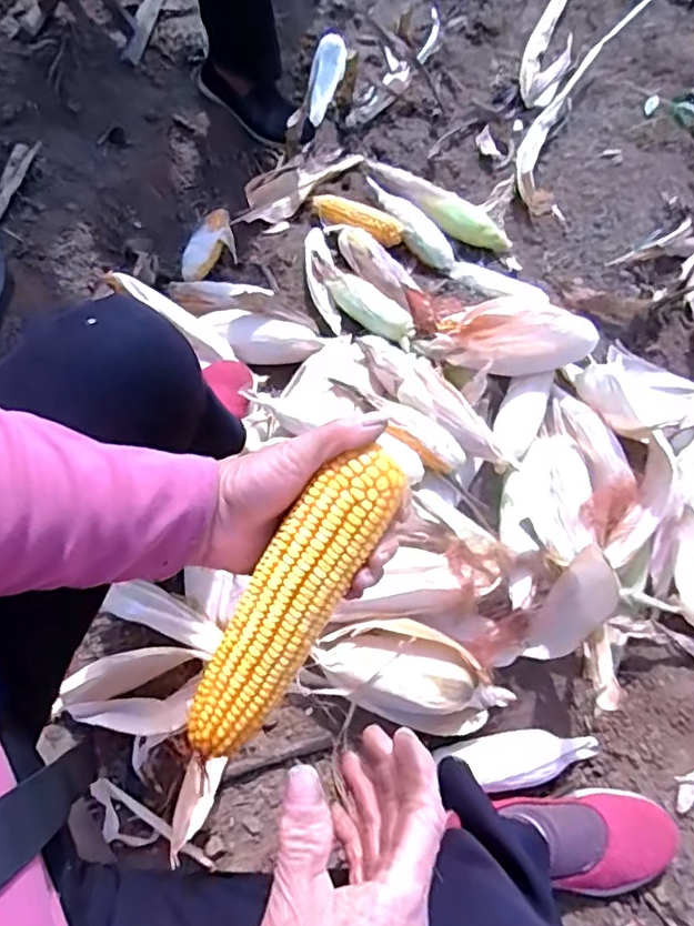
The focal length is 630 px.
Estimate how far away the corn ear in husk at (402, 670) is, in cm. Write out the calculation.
Opposite edges: (320, 639), (504, 707)
Physical size ≈ 22.4 cm
Size in the image = √((504 − 320)² + (707 − 639)²) = 196 px
Depth = focal length × physical size ÷ size in the image = 630 × 22.4 ÷ 196 = 72.0 cm
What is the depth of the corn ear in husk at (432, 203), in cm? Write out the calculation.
Opposite edges: (365, 165), (512, 244)
Physical size ≈ 28.7 cm
Size in the image = √((512 − 365)² + (244 − 165)²) = 167 px
Depth = focal length × physical size ÷ size in the image = 630 × 28.7 ÷ 167 = 108.3 cm
